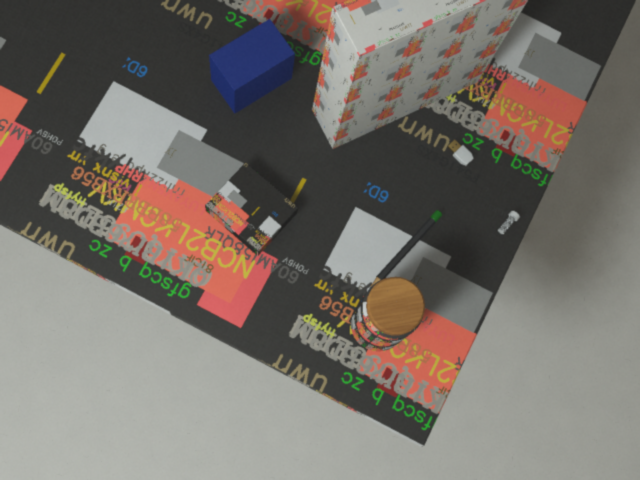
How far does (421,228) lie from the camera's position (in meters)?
1.143

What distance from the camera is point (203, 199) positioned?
113.8 centimetres

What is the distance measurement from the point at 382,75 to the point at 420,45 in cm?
5.4

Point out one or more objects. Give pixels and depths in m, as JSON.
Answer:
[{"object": "USB stick", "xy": [460, 152], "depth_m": 1.167}, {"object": "block", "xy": [252, 65], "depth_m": 1.100}]

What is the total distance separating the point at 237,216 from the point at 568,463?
3.451 feet

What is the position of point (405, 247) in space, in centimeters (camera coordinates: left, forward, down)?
(-10.0, 113.5, 0.9)

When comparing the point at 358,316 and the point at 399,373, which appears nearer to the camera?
the point at 358,316

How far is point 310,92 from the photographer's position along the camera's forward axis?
1178mm

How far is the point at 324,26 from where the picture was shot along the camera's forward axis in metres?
1.199

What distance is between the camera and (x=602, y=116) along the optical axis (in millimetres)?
2028

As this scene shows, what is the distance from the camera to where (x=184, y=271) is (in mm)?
1118

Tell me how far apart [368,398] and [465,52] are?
1.316ft

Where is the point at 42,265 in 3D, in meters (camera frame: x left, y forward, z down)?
(0.536, 1.868, 0.049)

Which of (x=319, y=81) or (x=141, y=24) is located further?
(x=141, y=24)

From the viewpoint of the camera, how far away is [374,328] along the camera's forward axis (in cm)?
99.3

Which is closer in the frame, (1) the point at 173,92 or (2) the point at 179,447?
(1) the point at 173,92

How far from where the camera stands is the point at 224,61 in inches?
43.23

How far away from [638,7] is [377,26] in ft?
4.531
